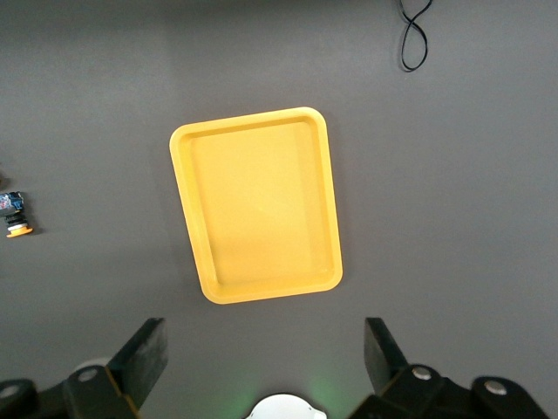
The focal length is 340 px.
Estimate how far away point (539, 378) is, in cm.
70.7
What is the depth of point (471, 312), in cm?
67.1
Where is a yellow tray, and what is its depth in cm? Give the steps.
Location: (255, 179)
Opposite edges: (245, 116), (270, 297)
Apparent size = sqrt((270 - 245)^2 + (297 - 116)^2) = 183 px
True size ≈ 33.2 cm
Depth = focal length * true size / apparent size = 340 * 33.2 / 183 = 61.7 cm
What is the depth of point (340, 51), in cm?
55.6
